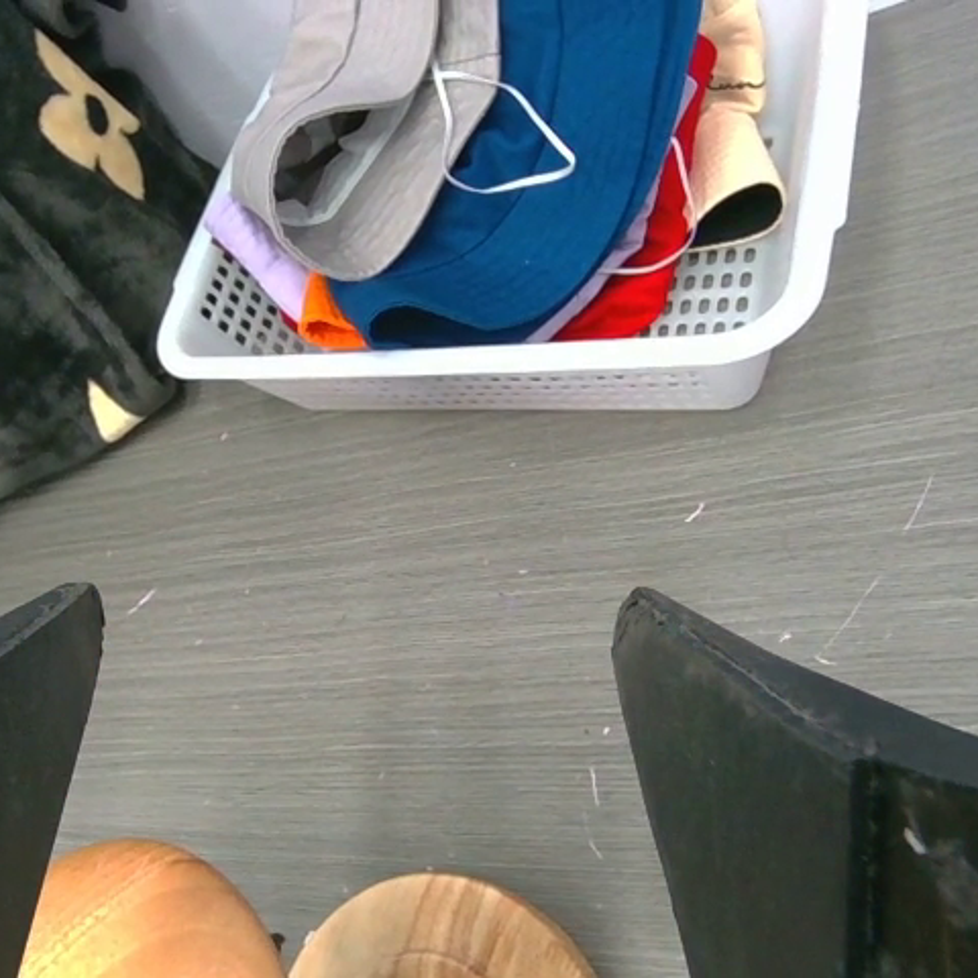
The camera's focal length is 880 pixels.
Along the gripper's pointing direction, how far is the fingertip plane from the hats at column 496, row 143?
approximately 333 mm
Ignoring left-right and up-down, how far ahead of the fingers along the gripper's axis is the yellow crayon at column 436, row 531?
yellow crayon not found
